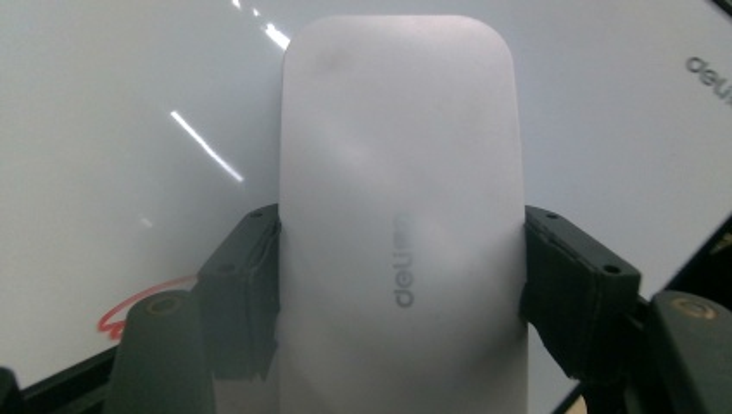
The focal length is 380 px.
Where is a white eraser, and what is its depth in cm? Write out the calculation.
Position in the image: (403, 332)
Edges: (280, 214), (523, 214)
Size in pixels = 523 - 280 = 243 px
True size: about 5.9 cm
Depth = focal length * true size / size in pixels = 380 * 5.9 / 243 = 9.2 cm
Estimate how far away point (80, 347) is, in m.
0.119
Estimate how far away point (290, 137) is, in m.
0.093
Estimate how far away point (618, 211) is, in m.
0.128
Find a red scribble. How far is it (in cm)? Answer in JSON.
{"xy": [182, 280], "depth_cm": 12.4}
